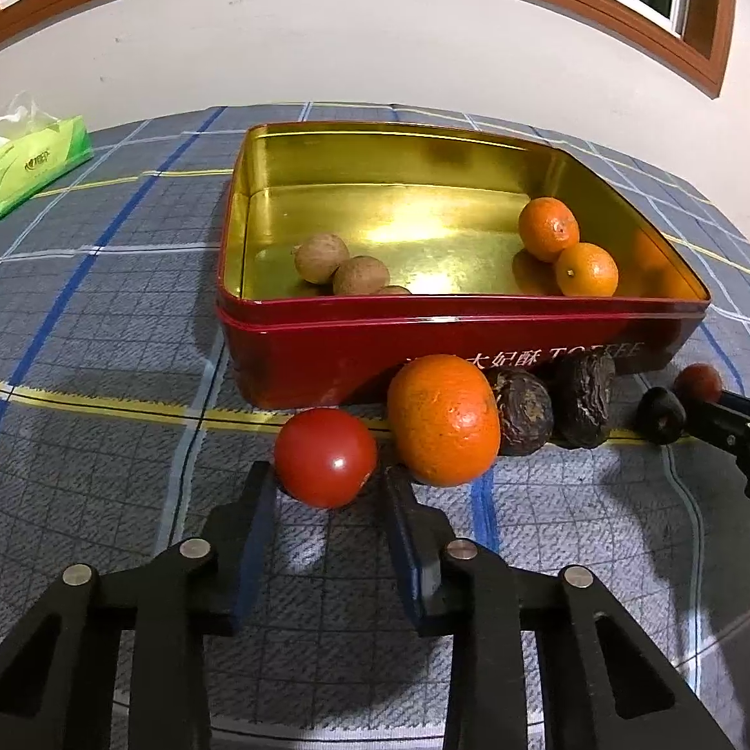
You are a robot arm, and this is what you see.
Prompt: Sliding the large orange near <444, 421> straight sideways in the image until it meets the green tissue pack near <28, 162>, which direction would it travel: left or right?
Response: left

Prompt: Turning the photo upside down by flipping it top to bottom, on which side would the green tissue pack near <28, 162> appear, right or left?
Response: left

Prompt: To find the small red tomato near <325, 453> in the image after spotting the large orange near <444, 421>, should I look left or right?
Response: left

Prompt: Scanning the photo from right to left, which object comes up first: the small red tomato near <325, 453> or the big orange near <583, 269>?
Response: the big orange

